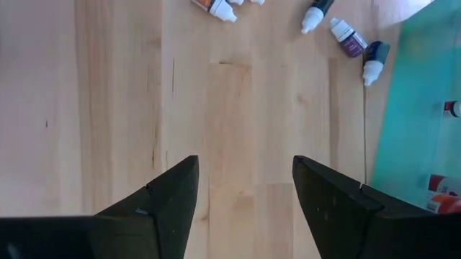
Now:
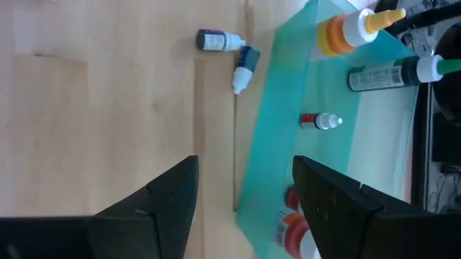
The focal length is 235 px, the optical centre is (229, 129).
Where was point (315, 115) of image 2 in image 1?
[452, 103]
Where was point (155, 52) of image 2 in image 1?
[298, 54]
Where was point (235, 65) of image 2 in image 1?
[364, 60]
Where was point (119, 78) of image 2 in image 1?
[273, 78]
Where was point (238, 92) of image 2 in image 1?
[368, 84]
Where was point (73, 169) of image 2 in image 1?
[242, 149]
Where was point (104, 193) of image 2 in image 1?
[263, 169]
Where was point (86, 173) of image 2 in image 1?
[251, 153]
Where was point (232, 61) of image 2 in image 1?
[361, 57]
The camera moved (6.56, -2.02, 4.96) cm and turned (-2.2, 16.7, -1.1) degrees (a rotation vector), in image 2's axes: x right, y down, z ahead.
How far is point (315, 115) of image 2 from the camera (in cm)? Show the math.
In image 1: (452, 103)
Lens distortion: small
Corrected for the turn = (452, 103) rotated by (2.2, -16.7, 1.1) degrees = (349, 102)
Shift in x = 349 - 315 = 34 px
Pixels from centre = 349 - 229 = 120 px
Depth = (focal length * move right - pixels from centre * move ahead) / shift = (235 * 6.56 - 120 * 4.96) / 34 = (1541.6 - 595.2) / 34 = 946.4 / 34 = 27.8 cm
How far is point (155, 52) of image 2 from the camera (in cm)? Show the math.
In image 1: (298, 54)
Lens distortion: small
Corrected for the turn = (298, 54) rotated by (2.2, -16.7, 1.1) degrees = (229, 48)
Shift in x = 229 - 155 = 74 px
Pixels from centre = 229 - 229 = 0 px
Depth = (focal length * move right - pixels from centre * move ahead) / shift = (235 * 6.56 - 0 * 4.96) / 74 = (1541.6 - 0) / 74 = 1541.6 / 74 = 20.8 cm
